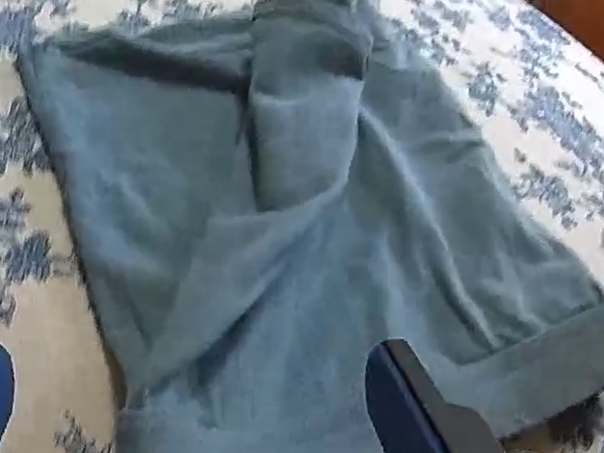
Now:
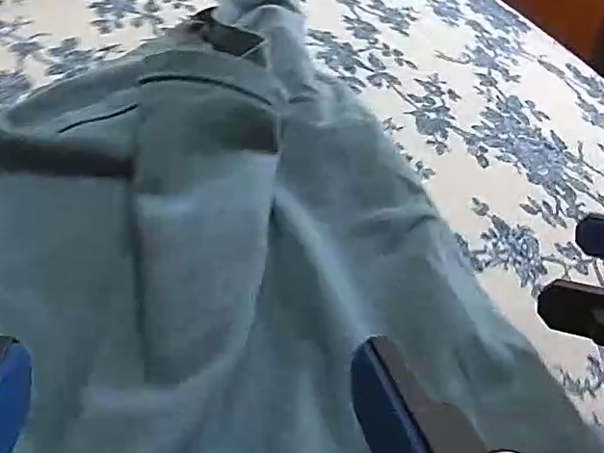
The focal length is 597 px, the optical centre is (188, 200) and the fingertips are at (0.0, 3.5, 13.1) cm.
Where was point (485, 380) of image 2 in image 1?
[527, 257]
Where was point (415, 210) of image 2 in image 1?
[470, 137]
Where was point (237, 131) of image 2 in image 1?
[334, 57]
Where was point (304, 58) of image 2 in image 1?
[383, 23]
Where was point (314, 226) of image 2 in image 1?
[390, 138]
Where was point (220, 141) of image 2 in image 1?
[319, 63]
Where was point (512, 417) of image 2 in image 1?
[549, 285]
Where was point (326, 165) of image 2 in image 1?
[399, 97]
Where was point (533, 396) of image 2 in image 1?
[566, 273]
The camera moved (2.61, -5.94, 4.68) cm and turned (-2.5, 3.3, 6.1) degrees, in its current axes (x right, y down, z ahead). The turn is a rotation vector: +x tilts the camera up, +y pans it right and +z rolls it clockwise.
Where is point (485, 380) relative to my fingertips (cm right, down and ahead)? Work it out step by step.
In image 1: (527, 257)
Lens distortion: too large to triangulate
Depth ≈ 17.0 cm
Right of the camera ≈ 9.7 cm
Down from the camera ≈ 5.8 cm
Offset = (right, down, depth) - fingertips = (9.7, 5.8, 17.0) - (0.0, 3.5, 13.1) = (9.7, 2.3, 3.9) cm
If I closed now, would that point be between the fingertips? no
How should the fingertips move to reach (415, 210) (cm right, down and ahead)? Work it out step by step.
In image 1: (470, 137)
Lens distortion: too large to triangulate
Depth ≈ 21.9 cm
Right of the camera ≈ 8.8 cm
Down from the camera ≈ 0.4 cm
Offset = (right, down, depth) - fingertips = (8.8, 0.4, 21.9) - (0.0, 3.5, 13.1) = (8.8, -3.1, 8.8) cm
If I closed now, would that point be between the fingertips? no
